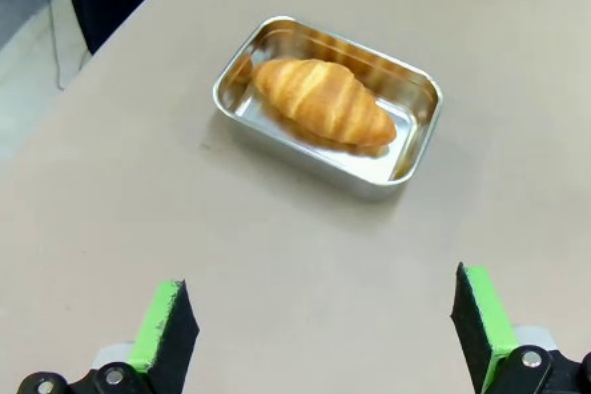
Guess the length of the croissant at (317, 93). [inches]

I'd say 5.6 in.

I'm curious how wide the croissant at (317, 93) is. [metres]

Looks like 0.069 m.

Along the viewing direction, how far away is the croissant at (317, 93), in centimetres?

The camera is 42.9 cm from the croissant at (317, 93).

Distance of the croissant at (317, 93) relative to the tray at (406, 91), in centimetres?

Somewhere around 8.8 cm.

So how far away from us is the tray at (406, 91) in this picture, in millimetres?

452 mm, roughly.

